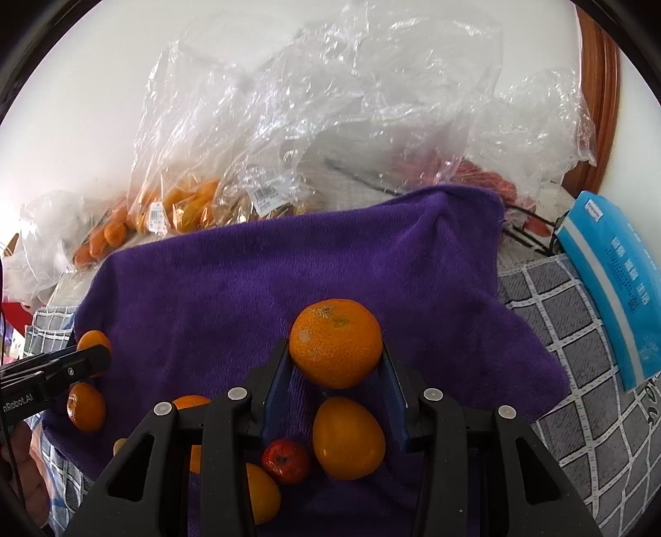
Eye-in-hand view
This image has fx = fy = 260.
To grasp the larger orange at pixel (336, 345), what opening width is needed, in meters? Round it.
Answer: 0.04 m
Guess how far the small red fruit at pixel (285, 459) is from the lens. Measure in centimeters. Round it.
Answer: 9 cm
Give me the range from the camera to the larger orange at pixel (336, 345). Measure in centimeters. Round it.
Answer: 10 cm
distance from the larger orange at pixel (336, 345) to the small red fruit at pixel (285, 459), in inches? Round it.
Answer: 2 in
